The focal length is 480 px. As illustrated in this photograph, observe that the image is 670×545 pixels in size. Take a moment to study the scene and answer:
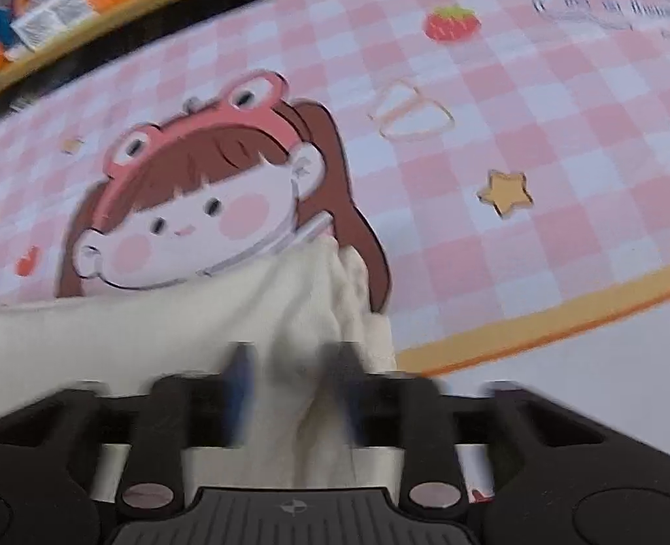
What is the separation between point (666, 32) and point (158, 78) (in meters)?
0.38

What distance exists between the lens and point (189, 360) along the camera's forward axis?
16.3 cm

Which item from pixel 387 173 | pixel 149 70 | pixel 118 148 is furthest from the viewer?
pixel 149 70

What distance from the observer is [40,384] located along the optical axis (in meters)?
0.19

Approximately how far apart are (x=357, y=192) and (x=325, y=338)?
0.369 feet

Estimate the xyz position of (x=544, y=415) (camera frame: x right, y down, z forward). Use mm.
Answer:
(38, 26, 79)

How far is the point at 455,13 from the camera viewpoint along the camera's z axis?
0.940 feet

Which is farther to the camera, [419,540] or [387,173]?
[387,173]

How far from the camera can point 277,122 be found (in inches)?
11.12

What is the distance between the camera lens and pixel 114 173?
0.31 metres

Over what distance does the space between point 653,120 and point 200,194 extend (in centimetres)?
25.7

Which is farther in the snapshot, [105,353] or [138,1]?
[138,1]

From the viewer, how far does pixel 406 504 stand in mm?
58

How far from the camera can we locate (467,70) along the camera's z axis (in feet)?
0.85

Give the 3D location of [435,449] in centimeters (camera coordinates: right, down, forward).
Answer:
(1.6, 2.7, 7.1)

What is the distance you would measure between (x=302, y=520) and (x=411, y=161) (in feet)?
0.69

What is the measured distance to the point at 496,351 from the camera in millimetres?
187
